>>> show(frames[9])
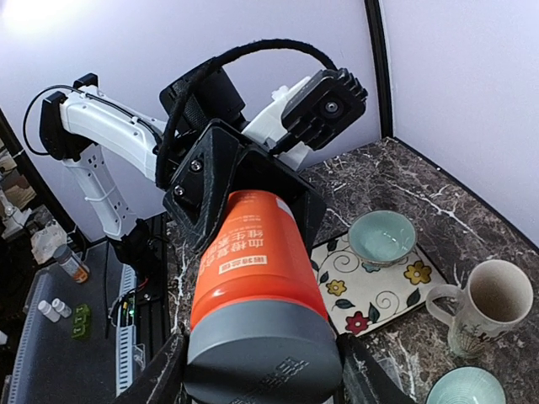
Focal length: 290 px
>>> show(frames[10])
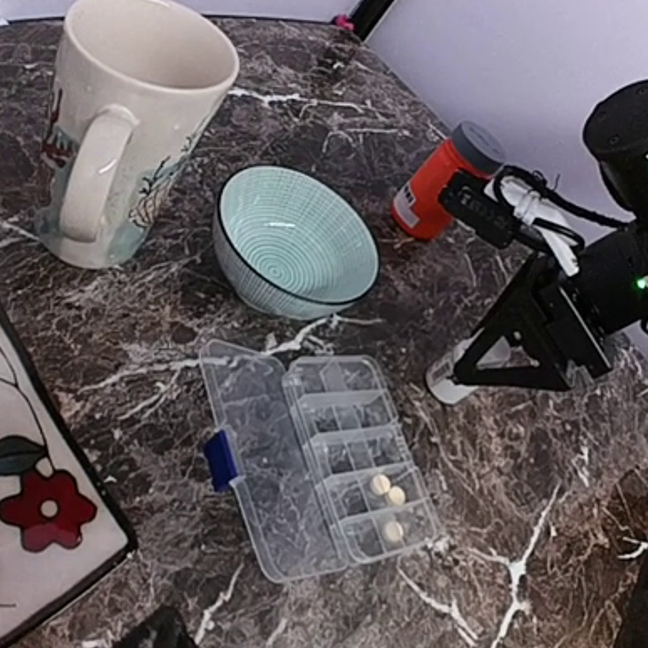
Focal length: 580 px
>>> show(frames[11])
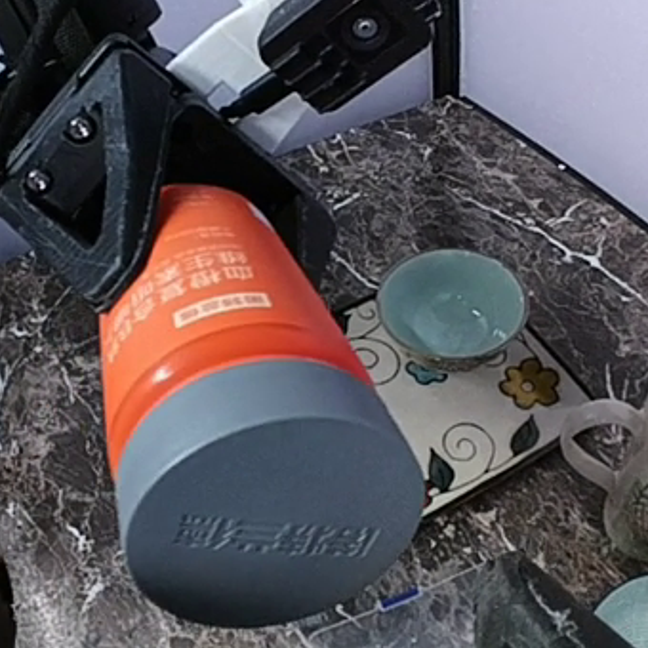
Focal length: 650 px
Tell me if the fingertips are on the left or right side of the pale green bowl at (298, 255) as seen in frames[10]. right
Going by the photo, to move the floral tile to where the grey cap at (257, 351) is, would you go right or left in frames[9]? left
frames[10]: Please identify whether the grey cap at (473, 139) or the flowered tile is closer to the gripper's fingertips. flowered tile
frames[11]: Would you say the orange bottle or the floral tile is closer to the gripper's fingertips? orange bottle
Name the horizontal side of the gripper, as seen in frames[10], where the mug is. left
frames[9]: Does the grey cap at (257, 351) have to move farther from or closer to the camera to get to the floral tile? farther
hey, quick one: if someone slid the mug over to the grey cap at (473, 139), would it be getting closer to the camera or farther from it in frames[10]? farther
